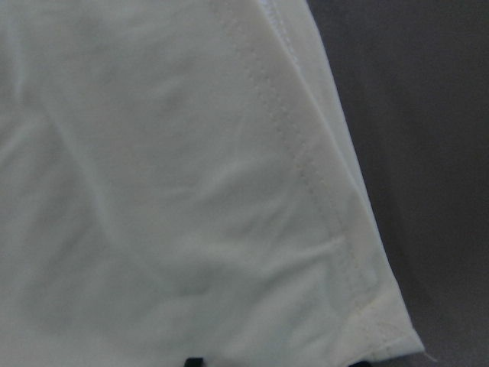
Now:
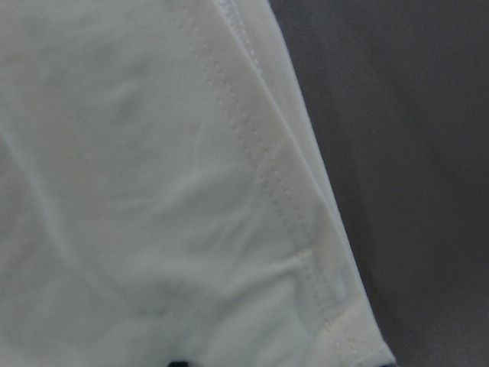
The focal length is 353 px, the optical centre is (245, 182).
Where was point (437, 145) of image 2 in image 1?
[465, 138]
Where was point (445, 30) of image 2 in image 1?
[474, 29]
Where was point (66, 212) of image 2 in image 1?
[115, 199]
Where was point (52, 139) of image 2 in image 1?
[104, 131]
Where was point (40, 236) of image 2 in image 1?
[91, 221]
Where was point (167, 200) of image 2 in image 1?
[209, 189]
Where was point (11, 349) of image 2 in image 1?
[63, 325]
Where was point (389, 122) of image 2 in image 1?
[419, 116]
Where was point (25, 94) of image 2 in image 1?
[80, 89]
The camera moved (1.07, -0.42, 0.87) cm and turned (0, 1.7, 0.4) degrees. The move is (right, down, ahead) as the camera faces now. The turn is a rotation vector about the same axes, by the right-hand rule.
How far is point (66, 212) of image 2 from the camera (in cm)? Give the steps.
In image 1: (115, 199)
Lens distortion: small
With the camera's turn undone = (115, 199) rotated by (0, -1.7, -0.4) degrees = (103, 200)
Disparity in x = 103 − 66 = 37 px
Pixels from centre = 103 − 245 = -142 px
Depth = (focal length × move right − pixels from centre × move ahead) / disparity = (353 × 1.07 − (-142) × 0.87) / 37 = (377.71 − (-123.54)) / 37 = 501.25 / 37 = 13.5 cm
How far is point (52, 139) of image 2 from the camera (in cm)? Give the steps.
In image 1: (104, 131)
Lens distortion: small
With the camera's turn undone = (104, 131) rotated by (0, -1.7, -0.4) degrees = (91, 131)
Disparity in x = 91 − 52 = 39 px
Pixels from centre = 91 − 245 = -154 px
Depth = (focal length × move right − pixels from centre × move ahead) / disparity = (353 × 1.07 − (-154) × 0.87) / 39 = (377.71 − (-133.98)) / 39 = 511.69 / 39 = 13.1 cm
